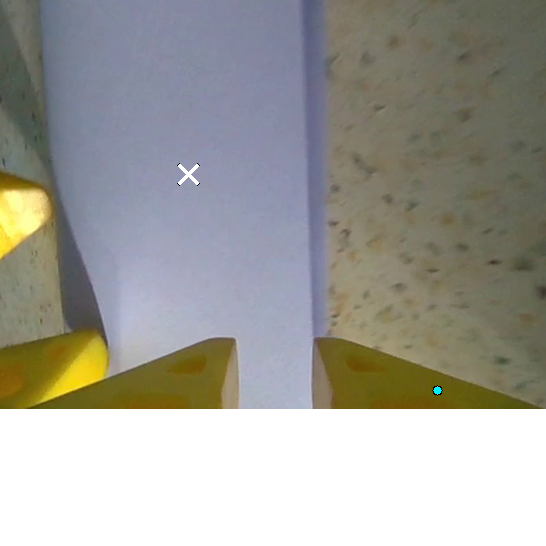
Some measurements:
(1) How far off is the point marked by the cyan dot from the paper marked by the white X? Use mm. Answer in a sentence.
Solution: The estimated distance from the point marked by the cyan dot to the paper marked by the white X is 92 millimetres.
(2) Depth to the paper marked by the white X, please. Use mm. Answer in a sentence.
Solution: The depth of the paper marked by the white X is 147 millimetres.
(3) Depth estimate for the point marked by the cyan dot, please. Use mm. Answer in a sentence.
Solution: The photo places the point marked by the cyan dot at a depth of 73 millimetres.
